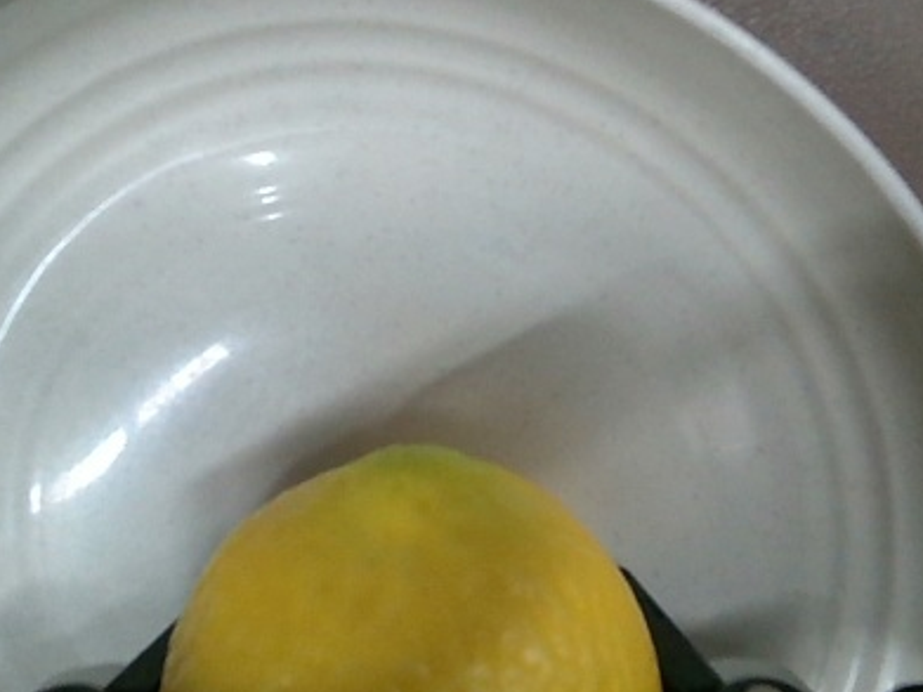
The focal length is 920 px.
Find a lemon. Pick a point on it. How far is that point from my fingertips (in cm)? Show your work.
Where the fingertips would meet: pixel (432, 591), depth: about 16.4 cm
Lemon: pixel (409, 643), depth: about 9.5 cm
Forward = object depth - fingertip depth = 9.5 - 16.4 = -6.9 cm
Right of the fingertips: about 0.2 cm
Down from the fingertips: about -2.0 cm
Distance = sqrt(forward^2 + right^2 + down^2) = sqrt((-6.9)^2 + 0.2^2 + (-2.0)^2) = 7.2 cm
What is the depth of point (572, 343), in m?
0.138
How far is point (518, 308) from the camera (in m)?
0.138
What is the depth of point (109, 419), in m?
0.146
